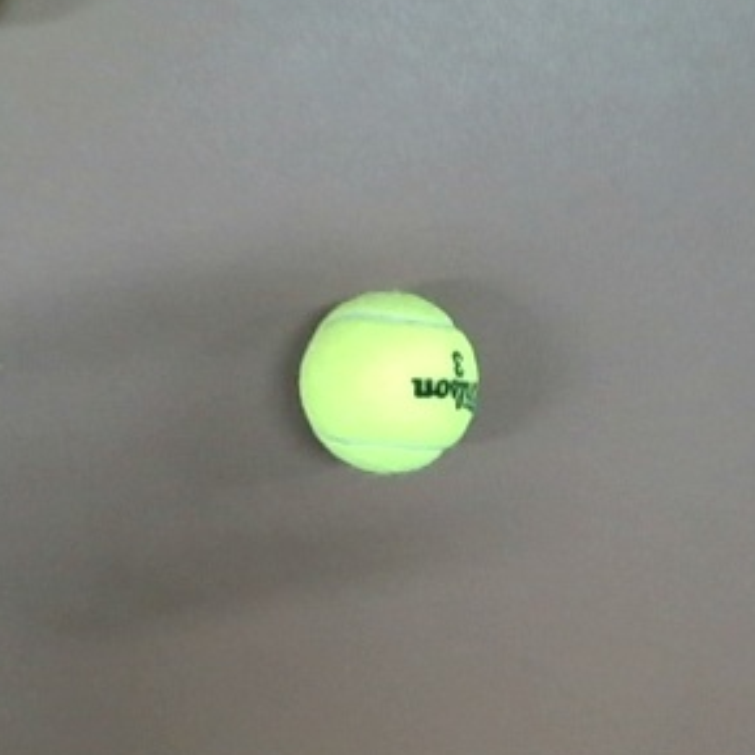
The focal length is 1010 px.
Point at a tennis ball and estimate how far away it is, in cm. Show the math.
Position in the image: (389, 376)
Endpoints: (389, 292), (389, 472)
Apparent size = 472 - 292 = 180 px
Real size ≈ 6.6 cm
Distance from the camera = focal length · real size / apparent size = 1010 · 6.6 / 180 = 37.0 cm
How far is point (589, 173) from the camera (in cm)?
39.2
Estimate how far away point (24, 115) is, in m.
0.383
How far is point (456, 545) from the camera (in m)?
0.444
